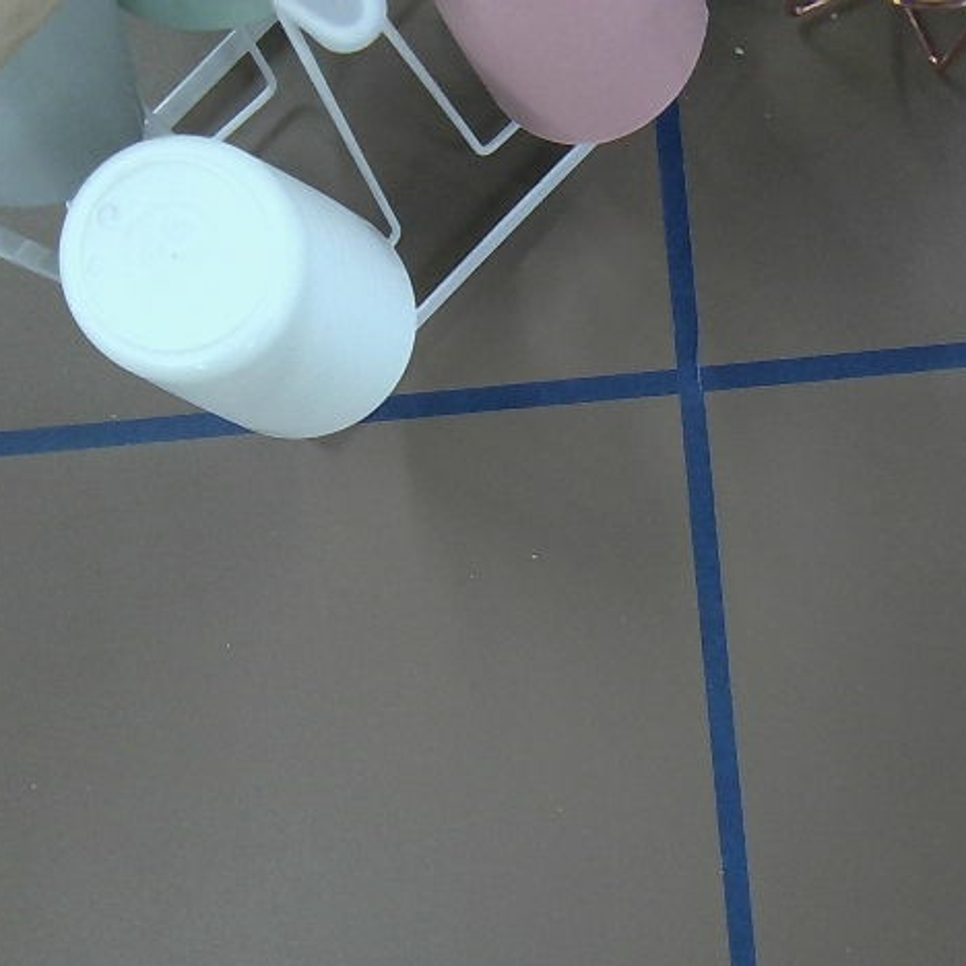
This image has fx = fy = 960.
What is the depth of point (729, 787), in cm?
37.2
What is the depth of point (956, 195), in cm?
37.1
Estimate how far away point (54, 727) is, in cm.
38.1
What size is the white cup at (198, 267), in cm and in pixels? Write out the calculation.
True span ≈ 9.8 cm
Endpoints: (75, 202), (401, 374)
Span in the image = √((401 - 75)² + (374 - 202)²) = 369 px
